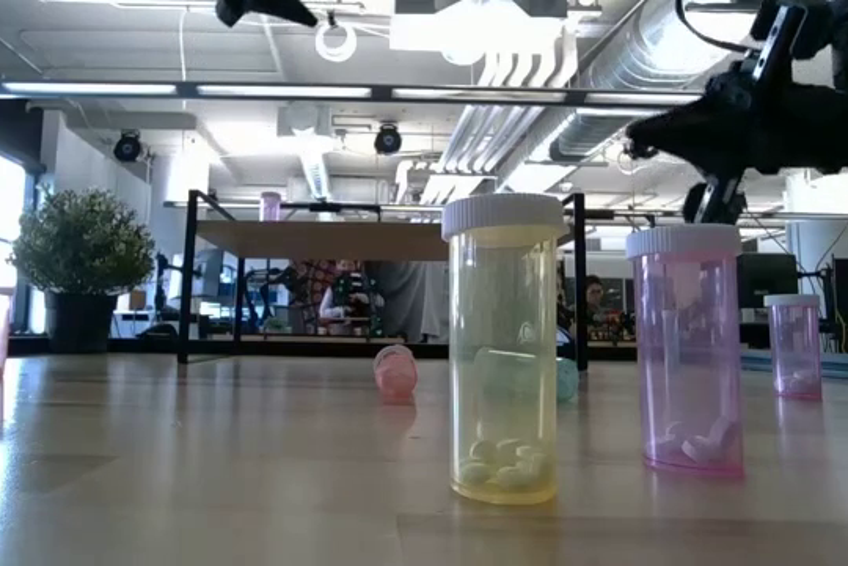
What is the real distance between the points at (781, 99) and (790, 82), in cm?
5.4
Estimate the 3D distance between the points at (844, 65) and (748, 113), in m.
0.112
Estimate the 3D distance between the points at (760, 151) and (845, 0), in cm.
13.0
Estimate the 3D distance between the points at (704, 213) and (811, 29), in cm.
15.4
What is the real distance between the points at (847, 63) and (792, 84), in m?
0.043
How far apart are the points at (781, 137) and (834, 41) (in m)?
0.115
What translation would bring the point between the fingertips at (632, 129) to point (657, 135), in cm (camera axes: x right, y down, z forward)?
1.4, 0.8, -1.0
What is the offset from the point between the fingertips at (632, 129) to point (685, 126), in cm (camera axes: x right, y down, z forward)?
2.8, 0.4, -2.2
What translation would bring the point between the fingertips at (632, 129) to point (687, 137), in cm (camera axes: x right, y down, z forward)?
3.9, 0.8, -0.8
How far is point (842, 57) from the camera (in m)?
0.396
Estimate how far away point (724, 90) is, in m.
0.392
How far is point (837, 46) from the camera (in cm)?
40.1
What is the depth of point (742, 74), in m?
0.426
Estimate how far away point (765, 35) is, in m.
0.379
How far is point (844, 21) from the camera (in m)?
0.395
